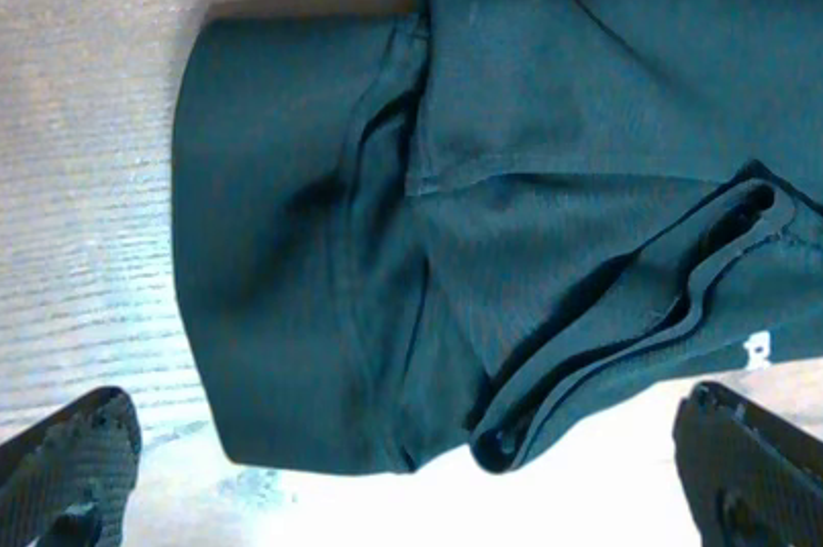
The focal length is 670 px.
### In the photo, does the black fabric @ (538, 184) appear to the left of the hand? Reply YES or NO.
NO

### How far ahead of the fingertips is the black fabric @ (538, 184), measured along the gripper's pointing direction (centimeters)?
15.3 centimeters

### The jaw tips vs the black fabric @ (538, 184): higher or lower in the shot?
lower

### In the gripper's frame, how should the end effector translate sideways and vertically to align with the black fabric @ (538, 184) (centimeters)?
4.9 centimeters right / 3.7 centimeters down

